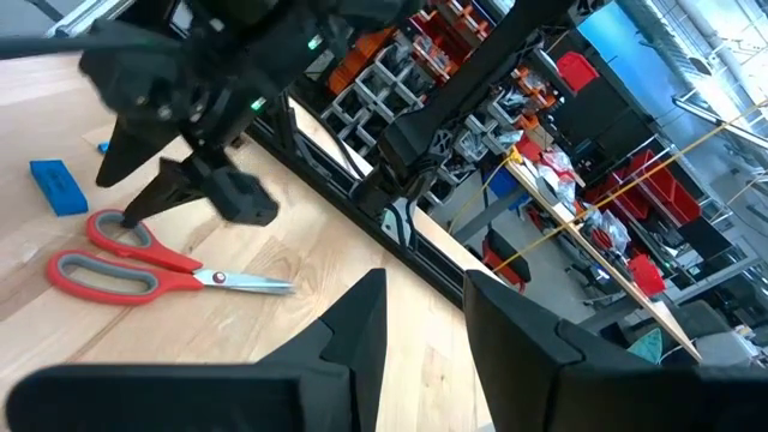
The lateral correction needed for the tiny blue block at (57,184) is to the left.
The red-handled scissors is positioned to the gripper's left.
Projected onto the approach axis, the distance from the fingertips to the red-handled scissors comes to 18.4 centimeters.
